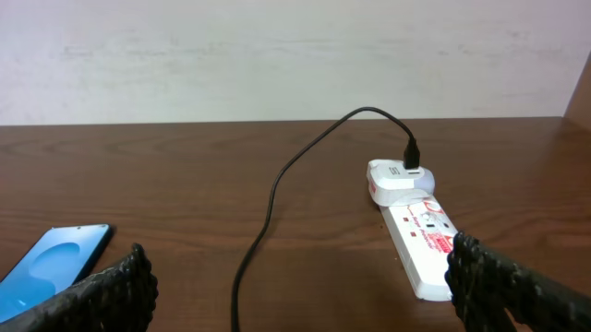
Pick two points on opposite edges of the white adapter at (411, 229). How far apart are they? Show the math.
Actual span ≈ 6.7 cm
Opposite edges: (392, 238), (446, 214)
Span in pixels = sqrt((446 - 392)^2 + (238 - 214)^2) = 59 px
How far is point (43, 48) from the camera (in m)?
0.555
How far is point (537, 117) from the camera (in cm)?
62.3
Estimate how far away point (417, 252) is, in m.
0.282
